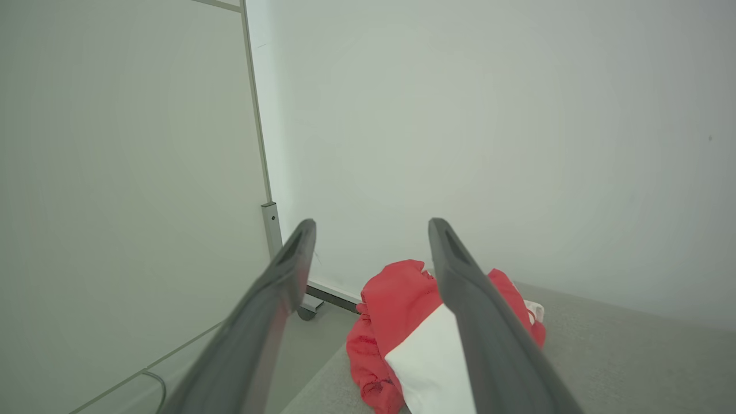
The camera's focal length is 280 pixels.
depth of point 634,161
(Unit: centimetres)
about 46.7 cm

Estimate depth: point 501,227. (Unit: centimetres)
about 61.1 cm

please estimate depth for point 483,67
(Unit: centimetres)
about 55.3 cm

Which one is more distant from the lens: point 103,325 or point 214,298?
point 214,298

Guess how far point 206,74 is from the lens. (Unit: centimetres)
about 66.2 cm

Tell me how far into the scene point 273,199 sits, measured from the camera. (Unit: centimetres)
about 96.7 cm

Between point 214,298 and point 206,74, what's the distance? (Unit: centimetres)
about 57.7 cm

